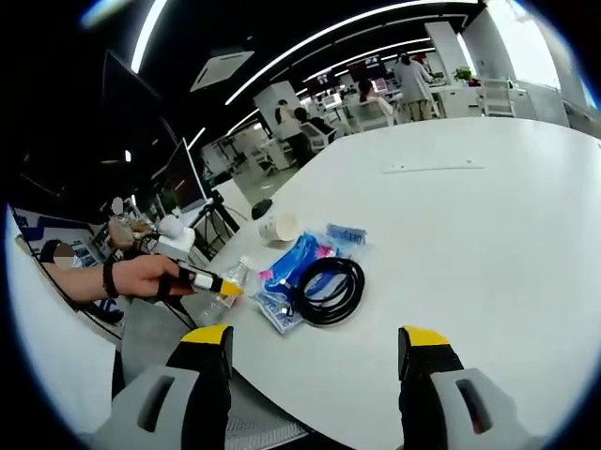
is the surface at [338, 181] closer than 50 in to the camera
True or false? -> True.
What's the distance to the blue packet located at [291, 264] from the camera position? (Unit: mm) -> 340 mm.
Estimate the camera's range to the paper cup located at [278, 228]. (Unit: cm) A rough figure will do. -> 44 cm.
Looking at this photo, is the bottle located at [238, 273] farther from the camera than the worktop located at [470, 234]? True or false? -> True.
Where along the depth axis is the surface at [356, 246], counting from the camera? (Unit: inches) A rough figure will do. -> 13 in.
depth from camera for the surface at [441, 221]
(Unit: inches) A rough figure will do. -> 11 in.
